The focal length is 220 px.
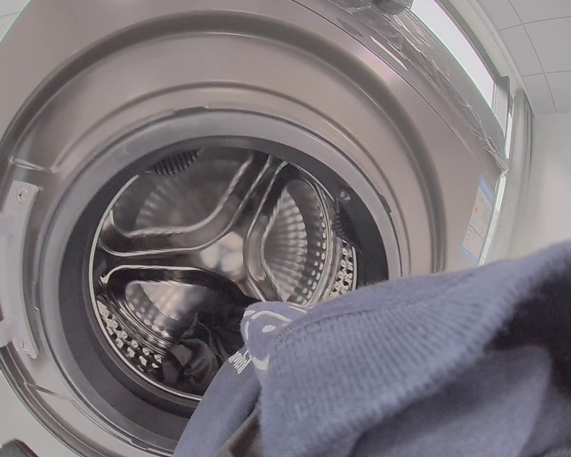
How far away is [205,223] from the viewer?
403 mm

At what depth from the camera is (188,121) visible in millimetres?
129

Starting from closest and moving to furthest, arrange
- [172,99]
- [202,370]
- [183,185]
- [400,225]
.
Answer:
[172,99], [400,225], [202,370], [183,185]

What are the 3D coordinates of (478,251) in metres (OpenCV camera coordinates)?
(0.269, 0.023, 0.240)

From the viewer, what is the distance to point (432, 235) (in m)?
0.206

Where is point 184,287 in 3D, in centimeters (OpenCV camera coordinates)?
(-19.9, 10.9, 40.9)

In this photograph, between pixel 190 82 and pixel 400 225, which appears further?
pixel 400 225

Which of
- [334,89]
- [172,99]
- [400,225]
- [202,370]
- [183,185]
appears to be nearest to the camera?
[172,99]

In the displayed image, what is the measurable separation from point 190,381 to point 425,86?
446 millimetres

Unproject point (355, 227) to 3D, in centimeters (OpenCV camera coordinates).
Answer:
(6.9, -0.2, 21.4)

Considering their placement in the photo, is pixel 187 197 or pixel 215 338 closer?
pixel 215 338

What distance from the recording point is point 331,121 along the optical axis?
0.537 feet

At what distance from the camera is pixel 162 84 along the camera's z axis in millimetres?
126

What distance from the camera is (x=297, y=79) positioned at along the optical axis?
15.1cm

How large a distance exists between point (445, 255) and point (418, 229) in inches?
2.36

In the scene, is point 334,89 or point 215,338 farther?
point 215,338

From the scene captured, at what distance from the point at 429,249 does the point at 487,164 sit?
16.5cm

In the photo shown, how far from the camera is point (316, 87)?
0.156 m

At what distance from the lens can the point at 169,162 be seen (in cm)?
17.4

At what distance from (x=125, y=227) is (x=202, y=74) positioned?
1.152ft

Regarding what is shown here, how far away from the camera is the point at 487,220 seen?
243 mm

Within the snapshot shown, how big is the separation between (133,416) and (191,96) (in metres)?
0.265

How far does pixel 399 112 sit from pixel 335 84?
0.064 metres
